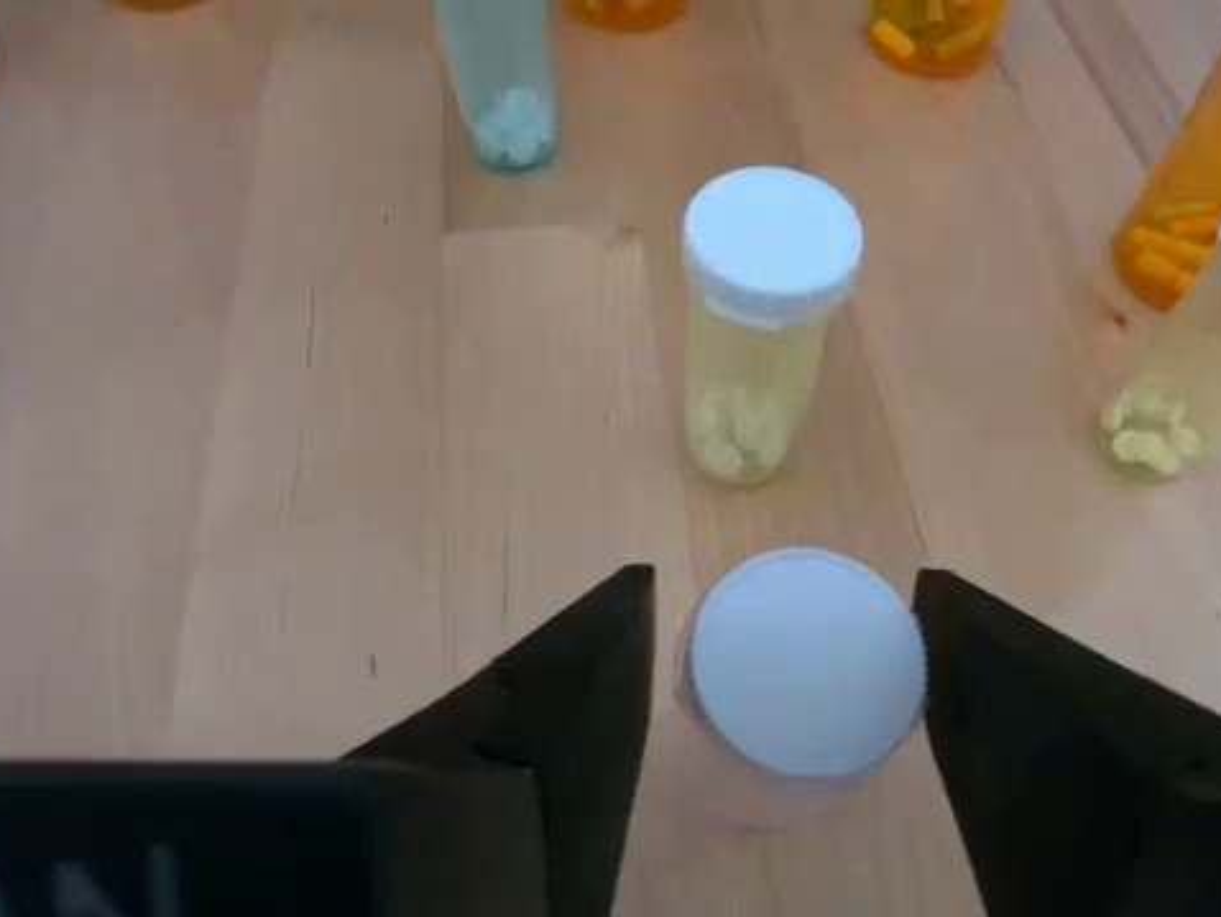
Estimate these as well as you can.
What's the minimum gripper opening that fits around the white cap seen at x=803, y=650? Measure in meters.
0.027 m
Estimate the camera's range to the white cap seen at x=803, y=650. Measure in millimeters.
I'd say 93 mm.
